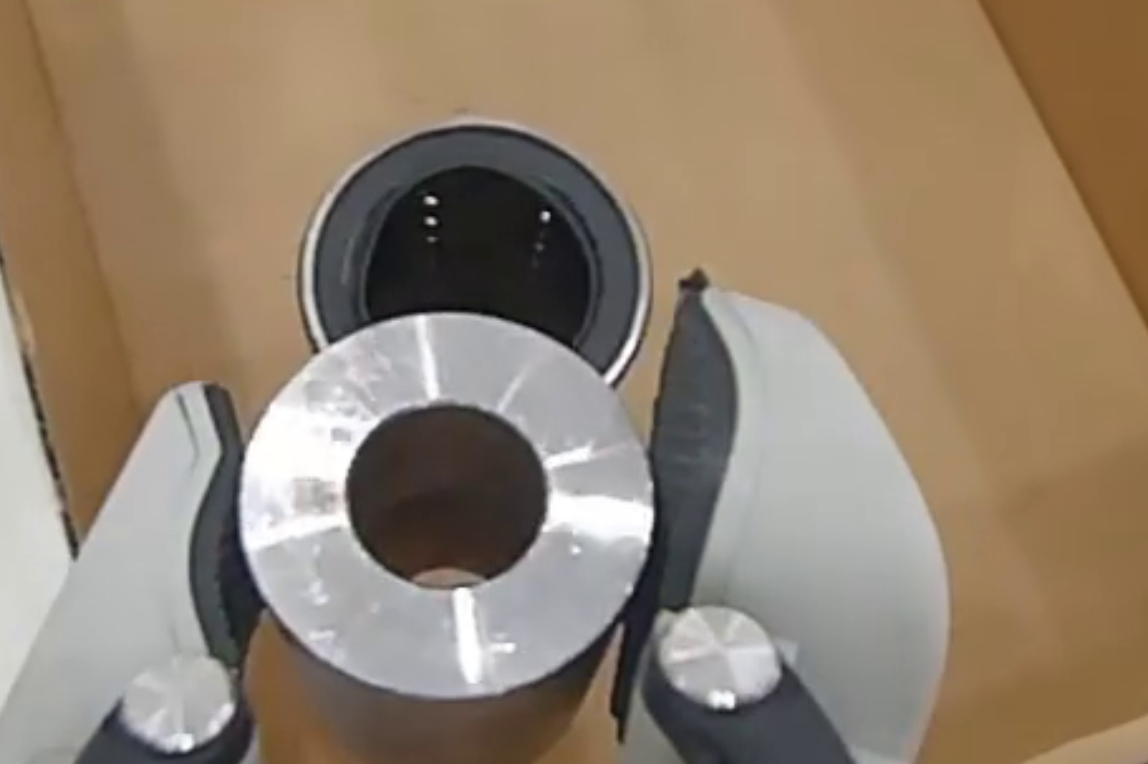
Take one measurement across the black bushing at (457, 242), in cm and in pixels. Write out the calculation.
Physical span ≈ 4.8 cm
Edges: (312, 225), (645, 265)
Apparent span = √((645 - 312)² + (265 - 225)²) = 335 px
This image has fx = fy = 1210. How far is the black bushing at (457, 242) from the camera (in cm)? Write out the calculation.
Distance = focal length · physical span / apparent span = 1210 · 4.8 / 335 = 17.3 cm
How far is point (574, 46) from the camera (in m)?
0.258
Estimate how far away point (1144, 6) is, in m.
0.220
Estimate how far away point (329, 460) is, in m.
0.111
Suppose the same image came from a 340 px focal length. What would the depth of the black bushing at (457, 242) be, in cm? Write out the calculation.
Distance = focal length · physical span / apparent span = 340 · 4.8 / 335 = 4.9 cm
